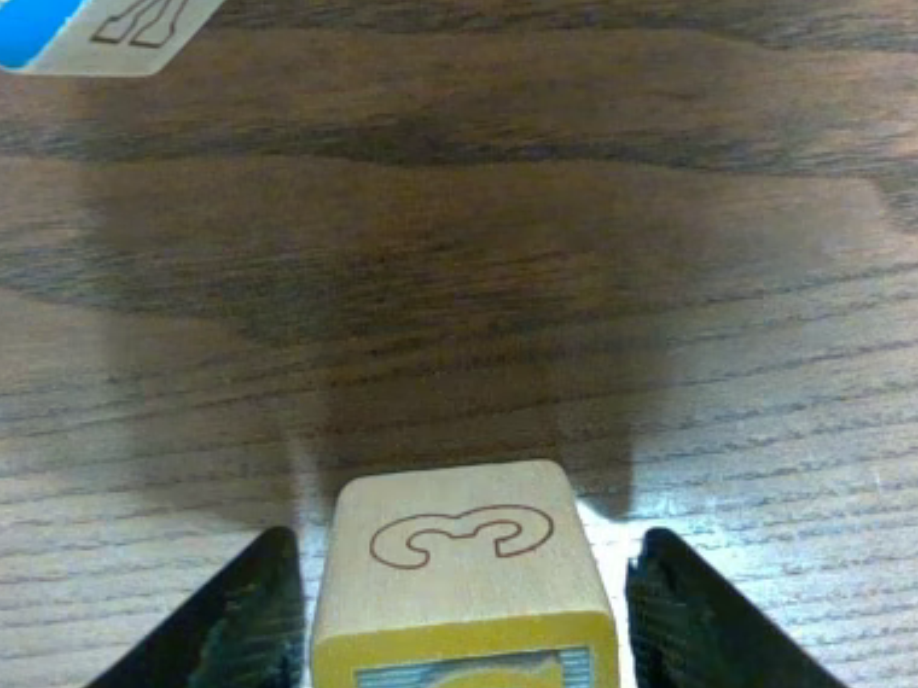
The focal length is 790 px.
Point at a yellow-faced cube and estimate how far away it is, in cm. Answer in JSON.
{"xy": [462, 614], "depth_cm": 7.5}
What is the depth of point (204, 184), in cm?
9.1
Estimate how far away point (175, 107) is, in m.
0.09
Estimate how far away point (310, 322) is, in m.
0.10
